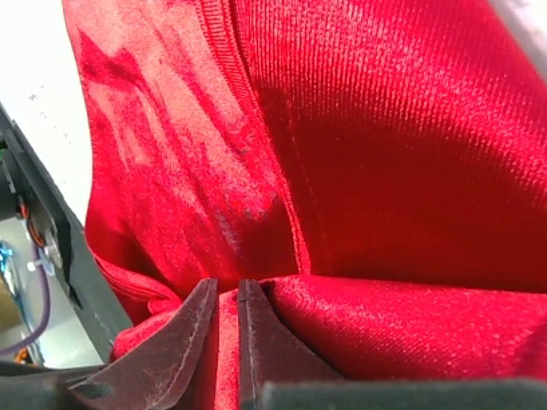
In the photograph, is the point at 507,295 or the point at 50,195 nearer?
the point at 507,295

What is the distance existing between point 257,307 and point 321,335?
0.017 meters

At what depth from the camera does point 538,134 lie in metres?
0.074

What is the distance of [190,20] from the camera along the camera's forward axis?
135 mm

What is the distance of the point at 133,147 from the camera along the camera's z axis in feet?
0.639

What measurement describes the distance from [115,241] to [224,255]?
87 millimetres

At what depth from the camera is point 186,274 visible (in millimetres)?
195

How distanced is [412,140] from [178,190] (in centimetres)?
10.3

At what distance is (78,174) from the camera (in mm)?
291

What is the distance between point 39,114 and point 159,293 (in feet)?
0.551

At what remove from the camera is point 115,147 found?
207 millimetres

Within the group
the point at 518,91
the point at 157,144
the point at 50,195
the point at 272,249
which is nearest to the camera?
the point at 518,91

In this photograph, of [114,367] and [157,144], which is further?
[157,144]

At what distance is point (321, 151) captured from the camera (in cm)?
10.6

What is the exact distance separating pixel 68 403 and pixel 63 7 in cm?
20.5

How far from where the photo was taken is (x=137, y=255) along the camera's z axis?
0.745 ft

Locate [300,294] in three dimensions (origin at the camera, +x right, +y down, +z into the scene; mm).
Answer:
(6, 20, 116)

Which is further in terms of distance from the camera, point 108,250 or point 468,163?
point 108,250

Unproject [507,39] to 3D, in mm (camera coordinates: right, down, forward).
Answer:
(33, -23, 76)

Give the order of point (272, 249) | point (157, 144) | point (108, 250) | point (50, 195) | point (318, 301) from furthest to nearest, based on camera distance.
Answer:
point (50, 195)
point (108, 250)
point (157, 144)
point (272, 249)
point (318, 301)

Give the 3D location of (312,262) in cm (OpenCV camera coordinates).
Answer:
(0.9, 1.4, 12.3)

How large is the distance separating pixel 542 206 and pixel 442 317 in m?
0.024

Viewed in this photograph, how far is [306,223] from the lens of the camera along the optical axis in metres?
0.120
